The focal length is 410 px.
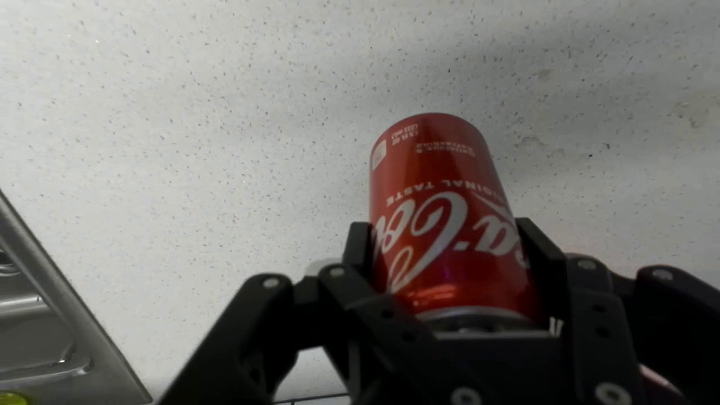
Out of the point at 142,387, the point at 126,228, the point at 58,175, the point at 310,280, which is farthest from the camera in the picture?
the point at 142,387

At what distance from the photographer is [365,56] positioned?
1.132ft

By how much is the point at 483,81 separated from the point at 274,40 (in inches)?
7.09

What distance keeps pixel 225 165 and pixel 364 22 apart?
187 millimetres

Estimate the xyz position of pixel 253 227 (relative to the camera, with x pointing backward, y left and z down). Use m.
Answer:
(-0.435, 0.117, 0.031)

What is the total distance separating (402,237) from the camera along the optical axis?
0.137m

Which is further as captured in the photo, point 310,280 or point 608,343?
point 310,280

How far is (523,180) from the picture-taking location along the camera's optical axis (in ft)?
1.325

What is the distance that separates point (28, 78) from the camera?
0.357 m

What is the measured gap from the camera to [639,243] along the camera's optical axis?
1.457 ft

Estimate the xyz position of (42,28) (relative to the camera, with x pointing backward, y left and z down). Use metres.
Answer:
(-0.336, 0.263, -0.139)

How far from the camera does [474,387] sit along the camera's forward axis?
7.1 centimetres

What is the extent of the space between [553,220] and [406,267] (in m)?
0.352

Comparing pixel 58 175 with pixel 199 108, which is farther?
pixel 58 175

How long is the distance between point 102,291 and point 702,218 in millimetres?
667

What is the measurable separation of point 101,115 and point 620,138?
476mm

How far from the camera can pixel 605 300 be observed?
0.097 metres

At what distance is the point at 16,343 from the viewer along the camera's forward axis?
60.0 cm

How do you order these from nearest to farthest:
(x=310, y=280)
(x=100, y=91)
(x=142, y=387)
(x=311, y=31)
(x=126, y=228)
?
(x=310, y=280), (x=311, y=31), (x=100, y=91), (x=126, y=228), (x=142, y=387)

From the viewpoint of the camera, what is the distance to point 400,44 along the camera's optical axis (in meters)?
0.340

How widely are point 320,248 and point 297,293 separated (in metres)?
0.331

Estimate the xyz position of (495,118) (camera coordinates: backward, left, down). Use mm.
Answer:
(-371, -119, -72)

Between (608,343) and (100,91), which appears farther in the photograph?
(100,91)
